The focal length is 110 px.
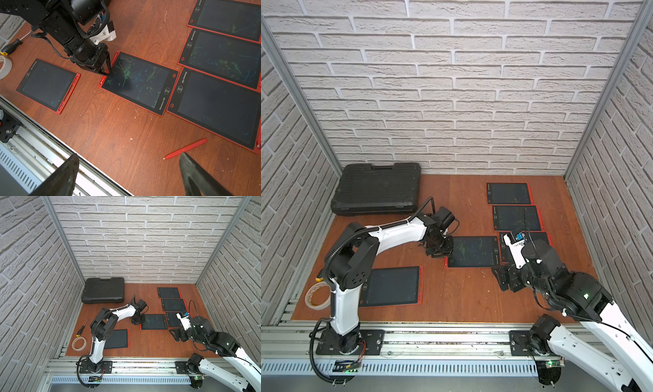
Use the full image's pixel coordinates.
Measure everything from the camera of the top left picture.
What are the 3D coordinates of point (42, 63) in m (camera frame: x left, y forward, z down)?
(0.331, 0.423, -0.120)

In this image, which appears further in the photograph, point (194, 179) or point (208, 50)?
point (208, 50)

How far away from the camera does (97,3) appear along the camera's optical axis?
0.206m

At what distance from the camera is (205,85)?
12.52 inches

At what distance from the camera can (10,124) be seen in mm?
366

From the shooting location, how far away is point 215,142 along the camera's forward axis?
0.916 ft

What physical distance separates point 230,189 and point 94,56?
423 mm

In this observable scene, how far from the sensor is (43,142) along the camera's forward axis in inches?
13.66

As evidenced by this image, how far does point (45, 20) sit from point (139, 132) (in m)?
0.301

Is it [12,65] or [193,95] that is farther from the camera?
[12,65]

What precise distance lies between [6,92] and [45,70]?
6.27 inches

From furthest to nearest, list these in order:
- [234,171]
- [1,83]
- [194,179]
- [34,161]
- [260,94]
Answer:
[1,83]
[34,161]
[260,94]
[234,171]
[194,179]

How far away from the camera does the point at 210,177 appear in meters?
0.069

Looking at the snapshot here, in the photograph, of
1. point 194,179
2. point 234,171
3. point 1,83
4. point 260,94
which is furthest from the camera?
point 1,83

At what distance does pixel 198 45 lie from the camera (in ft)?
1.159

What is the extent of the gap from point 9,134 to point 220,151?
0.605 m

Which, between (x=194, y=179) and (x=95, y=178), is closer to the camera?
(x=194, y=179)

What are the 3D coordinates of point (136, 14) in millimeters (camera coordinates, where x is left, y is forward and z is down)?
(-24, 421, -295)

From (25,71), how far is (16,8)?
32.7 centimetres

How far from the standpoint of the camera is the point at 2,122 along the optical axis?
1.222 ft

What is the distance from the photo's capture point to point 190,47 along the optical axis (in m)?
0.355

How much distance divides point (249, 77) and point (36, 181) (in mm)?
648

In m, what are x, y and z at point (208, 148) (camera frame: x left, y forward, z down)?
(-0.193, 0.278, 0.116)
